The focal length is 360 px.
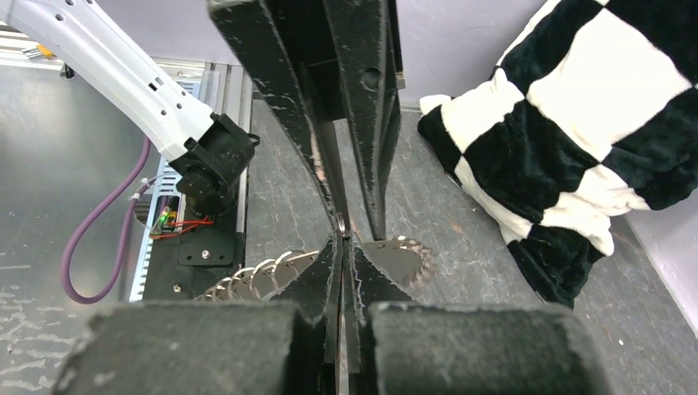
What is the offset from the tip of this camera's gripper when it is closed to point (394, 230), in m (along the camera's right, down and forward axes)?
(0.075, 0.033, 0.404)

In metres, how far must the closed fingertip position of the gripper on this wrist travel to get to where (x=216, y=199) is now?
0.33

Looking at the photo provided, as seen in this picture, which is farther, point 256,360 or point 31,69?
point 31,69

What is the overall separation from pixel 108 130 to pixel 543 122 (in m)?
0.64

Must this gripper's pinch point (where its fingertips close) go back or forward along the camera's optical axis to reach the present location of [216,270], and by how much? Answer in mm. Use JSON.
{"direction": "forward", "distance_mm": 310}

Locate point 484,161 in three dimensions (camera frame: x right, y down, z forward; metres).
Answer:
(0.208, -0.056, 0.539)

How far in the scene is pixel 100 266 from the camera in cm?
43.3

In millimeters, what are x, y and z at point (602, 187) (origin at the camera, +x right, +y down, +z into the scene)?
(355, -16, 490)

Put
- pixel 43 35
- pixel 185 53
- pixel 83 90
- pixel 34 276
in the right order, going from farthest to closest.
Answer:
pixel 185 53 > pixel 83 90 > pixel 34 276 > pixel 43 35

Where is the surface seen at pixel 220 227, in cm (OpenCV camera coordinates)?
(-17.3, 3.9, 48.5)

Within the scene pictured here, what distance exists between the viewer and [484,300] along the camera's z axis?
0.52m

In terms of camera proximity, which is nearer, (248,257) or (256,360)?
(256,360)

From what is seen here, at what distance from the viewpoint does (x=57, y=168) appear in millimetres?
490

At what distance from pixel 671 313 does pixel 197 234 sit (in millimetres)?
749

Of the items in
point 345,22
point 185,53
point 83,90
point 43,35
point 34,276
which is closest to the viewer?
point 345,22

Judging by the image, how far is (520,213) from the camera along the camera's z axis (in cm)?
51.9

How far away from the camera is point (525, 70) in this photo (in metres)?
0.54

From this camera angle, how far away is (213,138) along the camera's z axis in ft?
1.31

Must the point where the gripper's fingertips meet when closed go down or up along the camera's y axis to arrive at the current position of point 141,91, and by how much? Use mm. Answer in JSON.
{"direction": "up", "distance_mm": 122}

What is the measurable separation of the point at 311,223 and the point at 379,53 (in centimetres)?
41.1

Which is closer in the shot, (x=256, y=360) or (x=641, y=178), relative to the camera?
(x=256, y=360)

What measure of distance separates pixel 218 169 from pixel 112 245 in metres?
0.19

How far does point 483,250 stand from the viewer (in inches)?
22.36

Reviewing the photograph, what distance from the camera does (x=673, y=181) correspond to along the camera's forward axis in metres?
0.49

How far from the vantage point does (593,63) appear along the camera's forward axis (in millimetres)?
469

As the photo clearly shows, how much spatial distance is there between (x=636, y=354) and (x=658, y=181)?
0.26 m
